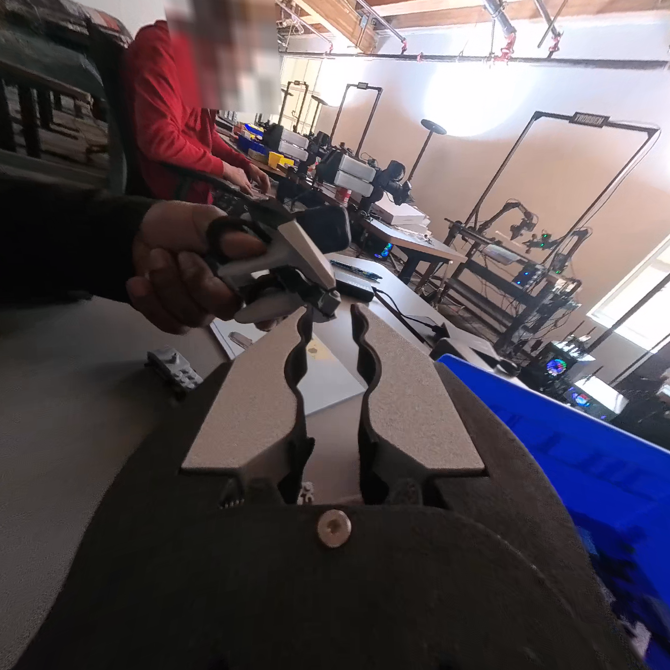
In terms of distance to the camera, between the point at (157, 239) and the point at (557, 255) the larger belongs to the point at (557, 255).
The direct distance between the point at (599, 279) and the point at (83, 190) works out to 4006 mm.
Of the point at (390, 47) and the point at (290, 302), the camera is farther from the point at (390, 47).
